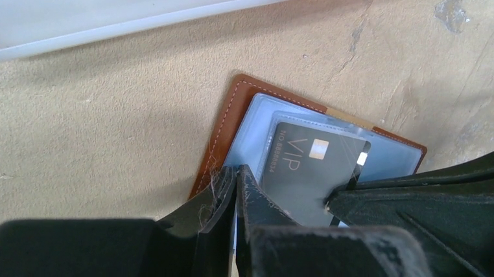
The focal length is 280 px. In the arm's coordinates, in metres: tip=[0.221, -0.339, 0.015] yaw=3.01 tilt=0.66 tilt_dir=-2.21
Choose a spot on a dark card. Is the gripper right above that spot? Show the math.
Dark card: pixel (316, 157)
Going straight down, the gripper lands at: (230, 164)
Offset right in the picture: about 0.046 m
Offset up in the picture: about 0.004 m
Picture right, in the arm's axes = (cos(yaw), sin(yaw)) = (cos(3.01), sin(3.01)) = (-0.991, 0.131)
Picture up, in the arm's axes = (-sin(yaw), cos(yaw)) = (-0.131, -0.991)
Move = offset right * picture right + offset up * picture up = 0.046 * (-0.991, 0.131) + 0.004 * (-0.131, -0.991) = (-0.046, 0.002) m
New position = tip + move = (0.221, -0.339) + (-0.046, 0.002) = (0.175, -0.337) m
Length of the move = sqrt((-0.046)^2 + 0.002^2) = 0.046 m
Lined up (within 0.02 m)? 0.046 >= 0.02, so no
